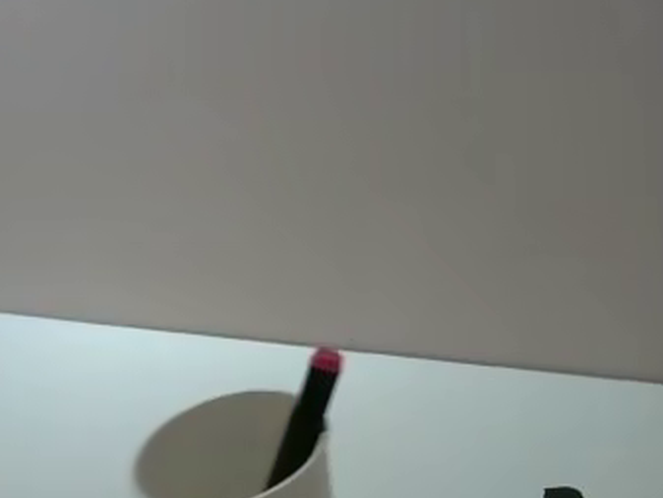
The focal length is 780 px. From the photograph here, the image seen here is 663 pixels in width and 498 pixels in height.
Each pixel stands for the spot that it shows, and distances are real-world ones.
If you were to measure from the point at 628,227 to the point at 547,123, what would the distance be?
3.18 inches

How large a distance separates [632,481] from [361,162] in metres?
0.265

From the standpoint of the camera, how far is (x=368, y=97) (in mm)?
506

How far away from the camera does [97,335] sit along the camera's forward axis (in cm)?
70.2

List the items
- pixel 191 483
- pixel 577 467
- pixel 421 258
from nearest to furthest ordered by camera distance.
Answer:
1. pixel 191 483
2. pixel 577 467
3. pixel 421 258

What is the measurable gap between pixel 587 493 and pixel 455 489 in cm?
7.7

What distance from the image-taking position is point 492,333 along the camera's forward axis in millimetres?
545

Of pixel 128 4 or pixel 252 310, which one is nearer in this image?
pixel 128 4

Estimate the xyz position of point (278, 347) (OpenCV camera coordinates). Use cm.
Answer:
(-4.3, 8.2, 64.0)

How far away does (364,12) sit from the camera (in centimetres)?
48.2

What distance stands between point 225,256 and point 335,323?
0.343 feet

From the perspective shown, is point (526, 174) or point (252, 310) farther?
point (252, 310)

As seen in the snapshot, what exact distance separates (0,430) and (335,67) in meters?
0.377

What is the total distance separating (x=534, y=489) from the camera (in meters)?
0.448

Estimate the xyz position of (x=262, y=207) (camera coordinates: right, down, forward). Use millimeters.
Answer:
(-51, -30, 587)

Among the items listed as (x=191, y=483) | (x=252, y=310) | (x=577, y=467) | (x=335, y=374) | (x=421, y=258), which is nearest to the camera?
(x=335, y=374)

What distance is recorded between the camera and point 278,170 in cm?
56.4

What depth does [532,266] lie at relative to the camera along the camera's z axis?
50.7cm

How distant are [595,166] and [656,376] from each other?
15.3 cm

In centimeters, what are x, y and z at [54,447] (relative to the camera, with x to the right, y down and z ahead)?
(-20.4, 14.7, 57.0)

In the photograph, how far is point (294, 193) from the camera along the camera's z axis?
0.569 meters

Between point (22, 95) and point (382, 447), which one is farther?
point (22, 95)

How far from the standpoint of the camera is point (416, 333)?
0.574m
